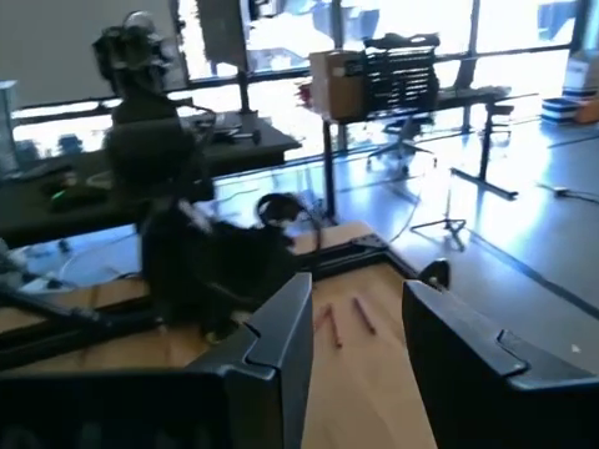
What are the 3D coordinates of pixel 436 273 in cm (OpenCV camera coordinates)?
(23.8, 8.6, 68.7)

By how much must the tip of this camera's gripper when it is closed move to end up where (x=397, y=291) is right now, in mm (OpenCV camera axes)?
(153, 98, 587)

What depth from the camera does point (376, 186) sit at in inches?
133.15

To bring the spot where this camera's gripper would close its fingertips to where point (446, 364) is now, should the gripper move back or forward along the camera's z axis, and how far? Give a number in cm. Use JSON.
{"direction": "back", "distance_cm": 3.2}

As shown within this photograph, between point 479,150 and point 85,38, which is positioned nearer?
point 85,38

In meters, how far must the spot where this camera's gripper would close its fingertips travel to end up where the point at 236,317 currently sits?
0.317

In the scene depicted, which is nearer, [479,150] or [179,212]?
[179,212]

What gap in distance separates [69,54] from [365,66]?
2.015 m

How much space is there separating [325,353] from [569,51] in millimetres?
5374

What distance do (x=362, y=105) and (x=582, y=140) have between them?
3177mm

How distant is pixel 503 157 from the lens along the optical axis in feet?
12.310

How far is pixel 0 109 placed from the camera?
5.820ft

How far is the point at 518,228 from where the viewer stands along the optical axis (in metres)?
2.587

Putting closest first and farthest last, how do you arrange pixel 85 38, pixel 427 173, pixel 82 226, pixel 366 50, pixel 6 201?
pixel 82 226, pixel 6 201, pixel 366 50, pixel 85 38, pixel 427 173

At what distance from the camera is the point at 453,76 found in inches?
116.96

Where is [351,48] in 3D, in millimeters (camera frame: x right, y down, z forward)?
(299, -1007, 2281)

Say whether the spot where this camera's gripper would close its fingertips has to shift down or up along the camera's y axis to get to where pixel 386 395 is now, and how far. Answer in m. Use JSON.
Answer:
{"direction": "down", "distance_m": 0.198}

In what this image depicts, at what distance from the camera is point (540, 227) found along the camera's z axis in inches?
101.44

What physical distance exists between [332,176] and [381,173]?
1.026 metres

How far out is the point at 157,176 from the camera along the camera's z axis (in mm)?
369

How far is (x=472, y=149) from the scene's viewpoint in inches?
145.08

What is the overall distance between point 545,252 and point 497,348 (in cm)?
266.3

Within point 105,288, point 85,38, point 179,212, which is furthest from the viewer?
point 85,38

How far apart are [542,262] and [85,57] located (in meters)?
3.218

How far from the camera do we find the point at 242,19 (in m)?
1.041

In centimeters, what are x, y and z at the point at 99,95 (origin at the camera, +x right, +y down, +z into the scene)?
(-141.3, -91.7, 295.9)
